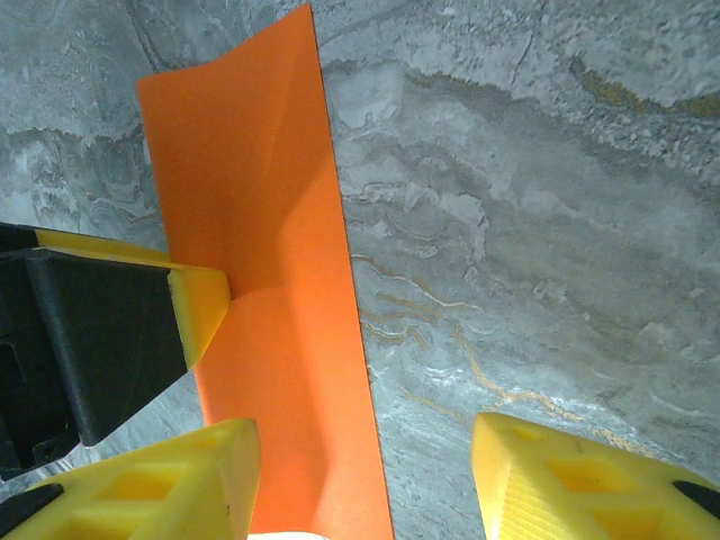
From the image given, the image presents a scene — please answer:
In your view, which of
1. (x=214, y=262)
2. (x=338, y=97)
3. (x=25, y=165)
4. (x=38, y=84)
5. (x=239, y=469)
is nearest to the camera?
(x=239, y=469)

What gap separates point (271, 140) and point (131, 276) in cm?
6.5

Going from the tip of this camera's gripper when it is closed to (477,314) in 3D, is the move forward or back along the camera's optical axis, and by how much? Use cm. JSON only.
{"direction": "forward", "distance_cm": 2.3}

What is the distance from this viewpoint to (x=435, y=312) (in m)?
0.125

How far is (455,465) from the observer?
132 millimetres

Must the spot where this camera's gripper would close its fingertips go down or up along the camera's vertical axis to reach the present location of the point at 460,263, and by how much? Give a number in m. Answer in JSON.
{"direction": "up", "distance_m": 0.037}

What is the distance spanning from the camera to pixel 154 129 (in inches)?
8.06

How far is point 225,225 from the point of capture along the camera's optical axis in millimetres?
182

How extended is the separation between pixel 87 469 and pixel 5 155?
43.4 cm

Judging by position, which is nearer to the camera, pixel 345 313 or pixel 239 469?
pixel 239 469

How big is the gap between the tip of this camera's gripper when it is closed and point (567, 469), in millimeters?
39

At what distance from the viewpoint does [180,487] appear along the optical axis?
6.4 centimetres

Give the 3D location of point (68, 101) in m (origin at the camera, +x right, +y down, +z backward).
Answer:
(-0.179, -0.103, -0.266)

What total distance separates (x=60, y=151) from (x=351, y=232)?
0.260m

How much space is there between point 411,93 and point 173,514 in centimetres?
10.5

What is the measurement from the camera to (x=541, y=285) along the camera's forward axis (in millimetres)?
104

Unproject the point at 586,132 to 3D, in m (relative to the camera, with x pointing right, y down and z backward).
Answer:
(0.047, -0.029, -0.091)

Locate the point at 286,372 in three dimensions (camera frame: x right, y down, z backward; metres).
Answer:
(-0.030, 0.041, -0.177)

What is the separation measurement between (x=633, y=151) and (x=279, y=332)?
13.2 centimetres

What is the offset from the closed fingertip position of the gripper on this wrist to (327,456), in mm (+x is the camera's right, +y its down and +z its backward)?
(-14, 37, -78)

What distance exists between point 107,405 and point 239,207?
0.272 ft

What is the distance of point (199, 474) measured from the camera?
6.7 centimetres

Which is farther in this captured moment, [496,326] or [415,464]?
[415,464]

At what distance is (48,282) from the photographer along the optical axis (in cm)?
12.0

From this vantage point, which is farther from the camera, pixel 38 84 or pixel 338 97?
pixel 38 84

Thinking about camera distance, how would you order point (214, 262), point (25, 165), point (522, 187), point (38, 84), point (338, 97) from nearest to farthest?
point (522, 187), point (338, 97), point (214, 262), point (38, 84), point (25, 165)

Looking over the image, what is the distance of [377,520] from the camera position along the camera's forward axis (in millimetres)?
161
